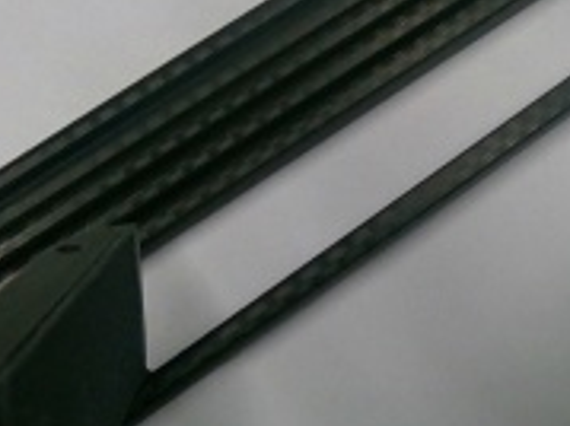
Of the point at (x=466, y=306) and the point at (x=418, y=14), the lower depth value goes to the point at (x=466, y=306).
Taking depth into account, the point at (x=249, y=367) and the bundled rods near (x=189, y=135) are 4 centimeters apart.
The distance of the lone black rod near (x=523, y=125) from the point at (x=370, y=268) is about 4 centimeters.
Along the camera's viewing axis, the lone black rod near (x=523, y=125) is 12 centimeters out.
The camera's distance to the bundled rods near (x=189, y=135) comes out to 12 centimeters.
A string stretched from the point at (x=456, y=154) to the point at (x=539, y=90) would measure 2 centimeters.
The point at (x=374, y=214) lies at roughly 12 centimeters from the camera.
